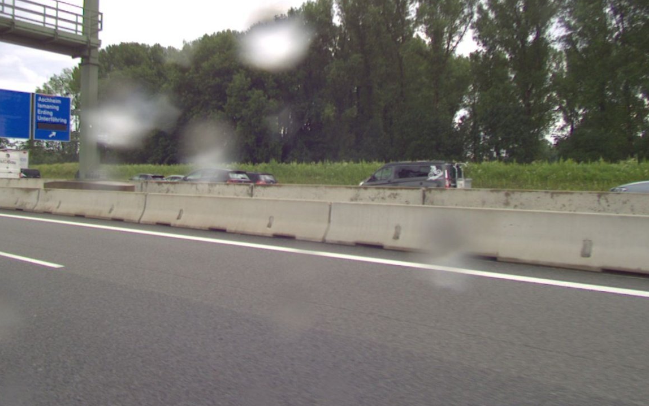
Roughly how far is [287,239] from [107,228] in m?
5.02

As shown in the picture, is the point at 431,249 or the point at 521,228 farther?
the point at 431,249

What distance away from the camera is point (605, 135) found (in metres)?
81.9

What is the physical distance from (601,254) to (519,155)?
7747 cm

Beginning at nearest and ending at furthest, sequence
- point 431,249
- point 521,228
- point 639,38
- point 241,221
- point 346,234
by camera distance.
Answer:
1. point 521,228
2. point 431,249
3. point 346,234
4. point 241,221
5. point 639,38

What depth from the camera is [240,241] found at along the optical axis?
1139 centimetres

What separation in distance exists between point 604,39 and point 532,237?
80.4 m

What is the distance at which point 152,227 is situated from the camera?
560 inches

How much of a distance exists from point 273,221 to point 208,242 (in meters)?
1.58

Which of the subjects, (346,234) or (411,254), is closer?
(411,254)

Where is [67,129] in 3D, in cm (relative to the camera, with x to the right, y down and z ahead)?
(-3306, -913, 6870)

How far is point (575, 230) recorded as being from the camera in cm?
882

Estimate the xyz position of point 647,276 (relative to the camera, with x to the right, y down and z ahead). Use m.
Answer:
(4.22, 0.92, 8.19)

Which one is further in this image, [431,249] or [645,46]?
[645,46]

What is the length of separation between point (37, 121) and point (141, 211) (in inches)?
2355

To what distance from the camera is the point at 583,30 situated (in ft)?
250

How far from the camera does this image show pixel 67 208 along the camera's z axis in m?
16.9

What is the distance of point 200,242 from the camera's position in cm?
1105

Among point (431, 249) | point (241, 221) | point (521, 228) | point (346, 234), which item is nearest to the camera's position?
point (521, 228)

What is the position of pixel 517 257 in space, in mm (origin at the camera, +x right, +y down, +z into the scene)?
(2879, 774, 9089)

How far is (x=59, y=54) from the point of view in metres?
19.1

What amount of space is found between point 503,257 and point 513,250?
250 millimetres

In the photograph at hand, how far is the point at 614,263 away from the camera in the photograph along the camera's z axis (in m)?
8.40
